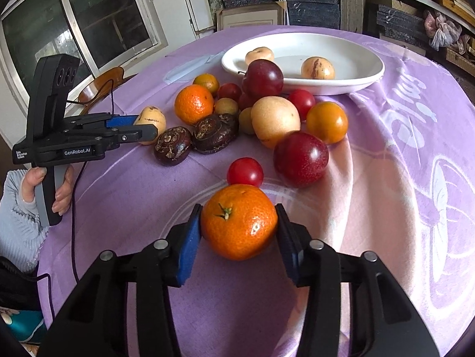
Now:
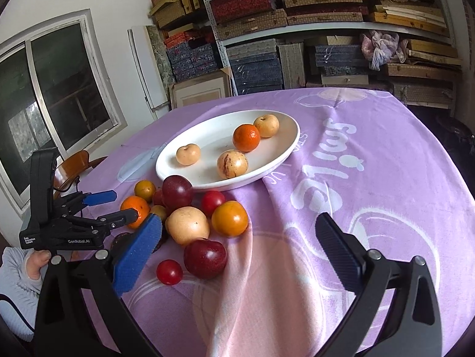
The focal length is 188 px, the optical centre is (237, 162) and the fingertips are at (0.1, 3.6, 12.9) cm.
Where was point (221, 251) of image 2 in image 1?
[325, 151]
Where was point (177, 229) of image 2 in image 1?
[269, 118]
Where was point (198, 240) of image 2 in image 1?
[298, 133]
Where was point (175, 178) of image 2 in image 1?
[268, 62]
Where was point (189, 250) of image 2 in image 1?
[285, 143]
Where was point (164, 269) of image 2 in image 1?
[240, 168]
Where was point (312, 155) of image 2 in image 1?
[393, 91]
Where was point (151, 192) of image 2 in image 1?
[215, 87]
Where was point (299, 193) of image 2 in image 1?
[386, 120]
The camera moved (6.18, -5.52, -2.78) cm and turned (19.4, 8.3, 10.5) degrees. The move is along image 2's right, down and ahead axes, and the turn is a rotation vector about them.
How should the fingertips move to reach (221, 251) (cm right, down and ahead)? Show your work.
Same point in image 1: (325, 151)
Lens distortion: too large to triangulate
Depth by eye ≈ 15.5 cm
Right of the camera ≈ -1.5 cm
Down from the camera ≈ 7.9 cm
Offset = (right, down, depth) − fingertips = (-1.5, 7.9, 15.5) − (0.1, 3.6, 12.9) = (-1.6, 4.3, 2.6) cm
If I closed now, would that point be between the fingertips? no
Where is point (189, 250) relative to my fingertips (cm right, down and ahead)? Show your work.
Same point in image 1: (285, 143)
Lens distortion: too large to triangulate
Depth by eye ≈ 15.3 cm
Right of the camera ≈ -4.4 cm
Down from the camera ≈ 7.9 cm
Offset = (right, down, depth) − fingertips = (-4.4, 7.9, 15.3) − (0.1, 3.6, 12.9) = (-4.5, 4.3, 2.4) cm
If I closed now, would that point be between the fingertips? no
